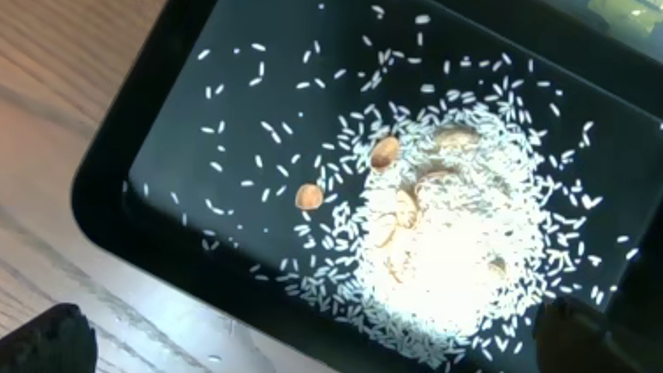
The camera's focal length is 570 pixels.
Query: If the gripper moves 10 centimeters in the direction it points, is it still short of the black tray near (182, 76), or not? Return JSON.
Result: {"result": true}
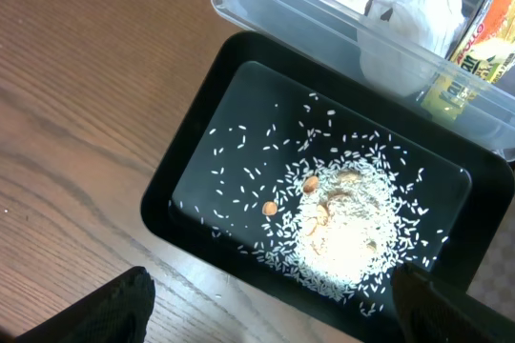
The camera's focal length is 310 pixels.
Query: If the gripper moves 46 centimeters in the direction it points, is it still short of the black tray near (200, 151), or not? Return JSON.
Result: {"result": false}
